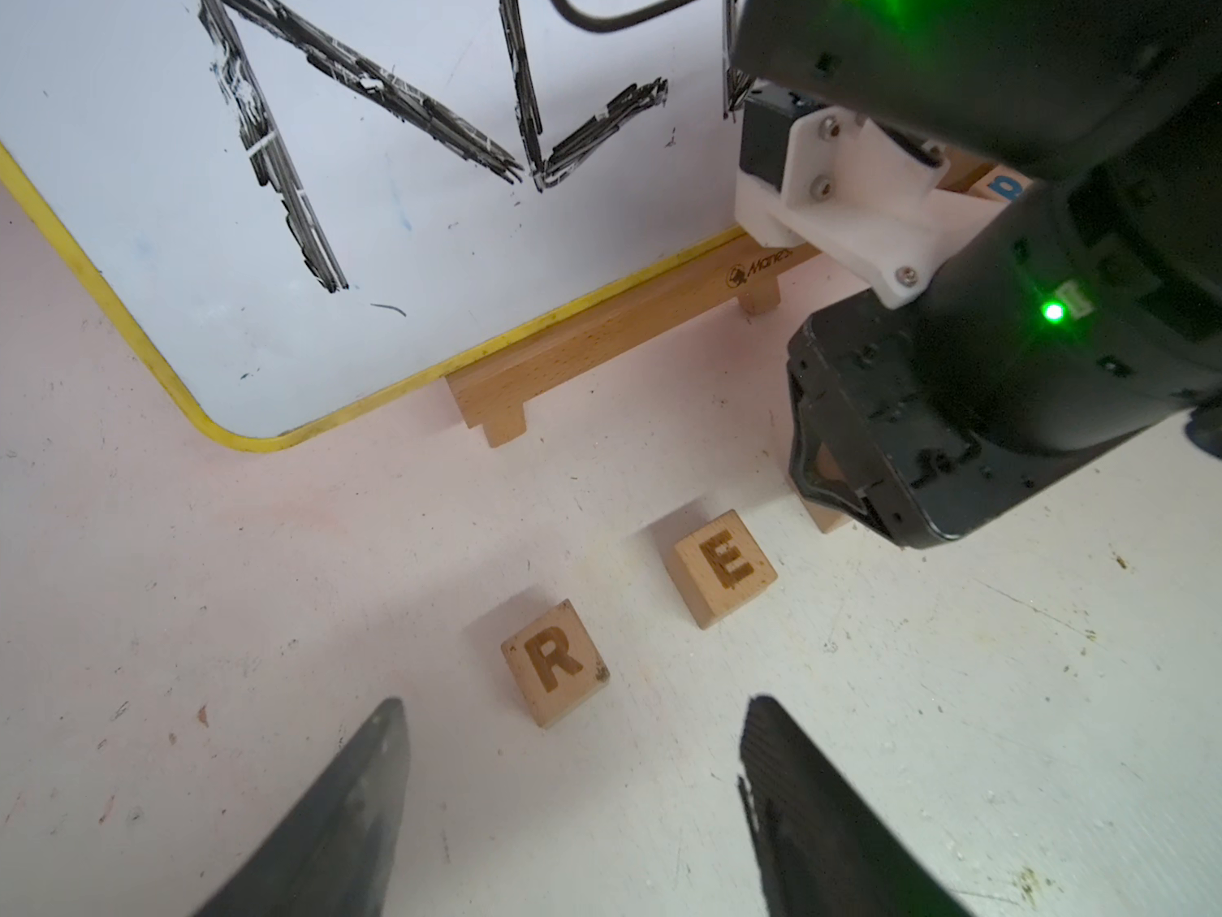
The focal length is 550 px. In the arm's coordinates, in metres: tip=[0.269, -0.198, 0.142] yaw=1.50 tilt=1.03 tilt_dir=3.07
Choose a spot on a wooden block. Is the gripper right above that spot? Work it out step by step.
Wooden block: pixel (553, 658)
Going straight down, the gripper lands at: (578, 760)
Gap right in the image: about -0.008 m
Gap up in the image: about 0.029 m
Image right, in the arm's axes = (cos(yaw), sin(yaw)) = (cos(1.50), sin(1.50)) = (0.071, 0.997)
Image up, in the arm's axes = (-sin(yaw), cos(yaw)) = (-0.997, 0.071)
Move = gap right * image right + gap up * image up = -0.008 * (0.071, 0.997) + 0.029 * (-0.997, 0.071) = (-0.029, -0.006) m
Target = tip + move = (0.269, -0.198) + (-0.029, -0.006) = (0.240, -0.204) m
Distance to move = sqrt((-0.029)^2 + (-0.006)^2) = 0.030 m
Lined up (within 0.02 m)? 0.030 >= 0.02, so no
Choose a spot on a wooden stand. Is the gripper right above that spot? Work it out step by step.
Wooden stand: pixel (737, 272)
Going straight down, the gripper lands at: (578, 760)
Gap right in the image: about 0.072 m
Gap up in the image: about 0.172 m
Image right, in the arm's axes = (cos(yaw), sin(yaw)) = (cos(1.50), sin(1.50)) = (0.071, 0.997)
Image up, in the arm's axes = (-sin(yaw), cos(yaw)) = (-0.997, 0.071)
Move = gap right * image right + gap up * image up = 0.072 * (0.071, 0.997) + 0.172 * (-0.997, 0.071) = (-0.166, 0.084) m
Target = tip + move = (0.269, -0.198) + (-0.166, 0.084) = (0.103, -0.114) m
Distance to move = sqrt((-0.166)^2 + 0.084^2) = 0.186 m
Lined up (within 0.02 m)? 0.186 >= 0.02, so no
